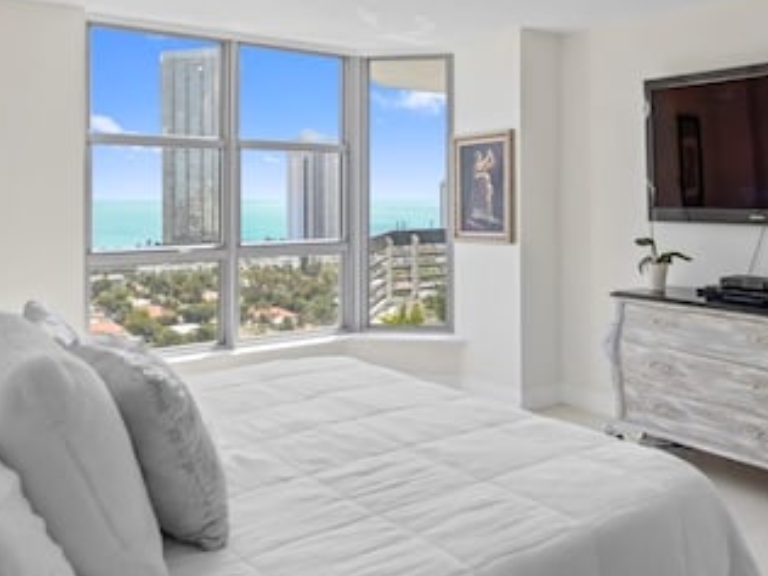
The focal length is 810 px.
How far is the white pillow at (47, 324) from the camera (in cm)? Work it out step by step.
Edges: (24, 303), (75, 342)
Physical size ≈ 16.1 cm
Size in the image = √((75 − 24)² + (342 − 303)²) = 64 px
Depth = focal length × physical size / size in the image = 810 × 16.1 / 64 = 203.8 cm
